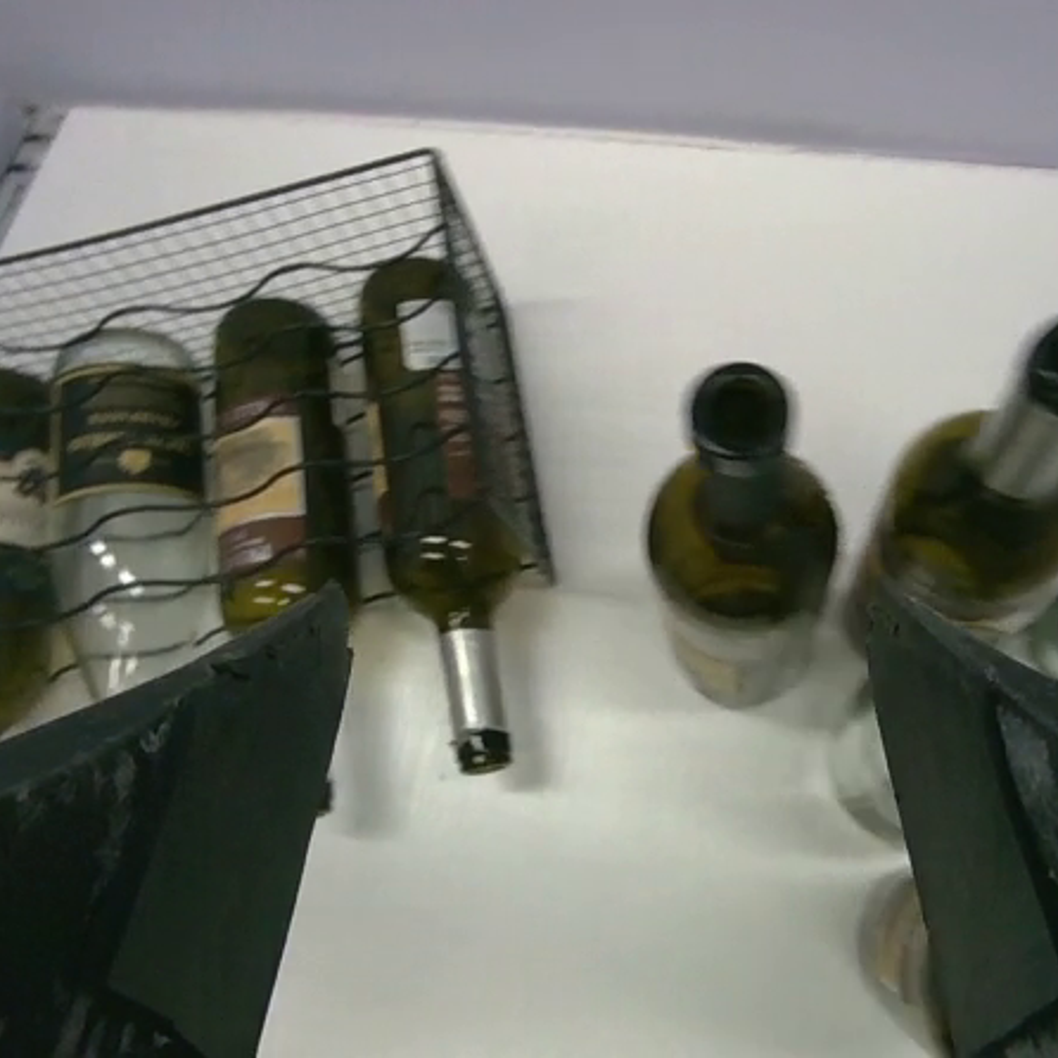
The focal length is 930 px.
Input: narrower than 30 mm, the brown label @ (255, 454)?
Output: no
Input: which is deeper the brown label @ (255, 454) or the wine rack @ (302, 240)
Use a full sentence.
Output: Out of the brown label @ (255, 454) and the wine rack @ (302, 240), the one further from the camera is the wine rack.
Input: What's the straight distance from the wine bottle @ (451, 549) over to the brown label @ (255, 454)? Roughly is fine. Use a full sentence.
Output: The wine bottle @ (451, 549) and the brown label @ (255, 454) are 121 mm apart.
